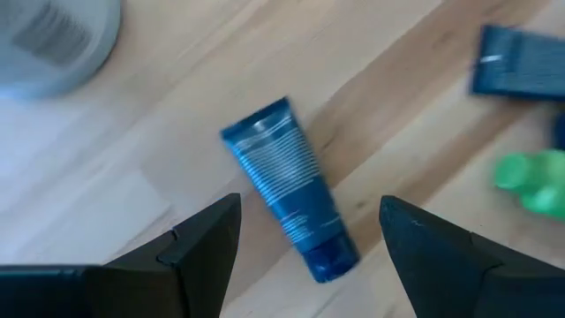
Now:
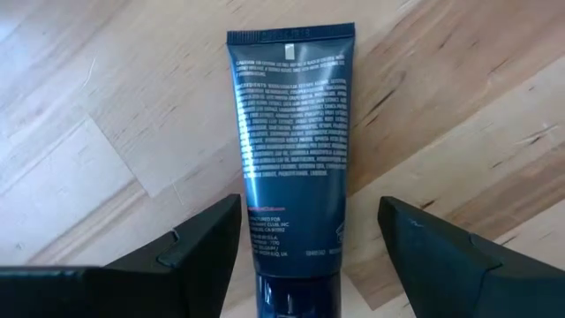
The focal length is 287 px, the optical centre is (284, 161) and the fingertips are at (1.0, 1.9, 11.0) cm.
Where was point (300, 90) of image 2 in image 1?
[275, 145]
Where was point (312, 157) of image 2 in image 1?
[299, 176]
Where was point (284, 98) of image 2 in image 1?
[268, 153]
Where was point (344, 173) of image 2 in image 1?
[323, 177]
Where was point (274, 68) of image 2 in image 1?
[255, 139]
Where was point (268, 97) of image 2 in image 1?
[260, 156]
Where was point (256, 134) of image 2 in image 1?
[264, 178]
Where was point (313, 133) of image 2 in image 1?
[293, 164]
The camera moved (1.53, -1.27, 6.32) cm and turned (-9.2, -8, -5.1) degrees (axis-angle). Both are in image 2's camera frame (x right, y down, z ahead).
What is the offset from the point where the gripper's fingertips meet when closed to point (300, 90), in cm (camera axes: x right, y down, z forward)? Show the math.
Match in image 1: (275, 145)
Lens distortion: small, but the parallax is too slight for a reliable depth
Depth ≈ 9.0 cm
Right of the camera = (x - centre x) * depth / focal length = (300 - 284) * 9.0 / 287 = 0.5 cm
Down from the camera = (y - centre y) * depth / focal length = (90 - 161) * 9.0 / 287 = -2.2 cm
From the fingertips = (right, down, depth) - fingertips = (0.5, -2.2, 9.0) - (1.0, 1.9, 11.0) = (-0.5, -4.1, -2.0) cm
Would closing now pinch that exact spot? no
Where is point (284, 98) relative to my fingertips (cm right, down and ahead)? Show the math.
Match in image 1: (268, 153)
Lens distortion: small
With the camera's turn undone = (268, 153) rotated by (9.2, 8, 5.1) degrees = (311, 107)
Shift in x = 311 - 284 = 27 px
Pixels from centre = 311 - 284 = 27 px
Depth = (focal length * move right - pixels from centre * move ahead) / shift = (287 * 1.53 - 27 * 6.32) / 27 = (439.11 - 170.64) / 27 = 268.47 / 27 = 9.9 cm
Right of the camera = (x - centre x) * depth / focal length = (284 - 284) * 9.9 / 287 = 0.0 cm
Down from the camera = (y - centre y) * depth / focal length = (98 - 161) * 9.9 / 287 = -2.2 cm
From the fingertips = (right, down, depth) - fingertips = (0.0, -2.2, 9.9) - (1.0, 1.9, 11.0) = (-1.0, -4.1, -1.1) cm
Would closing now pinch that exact spot? no
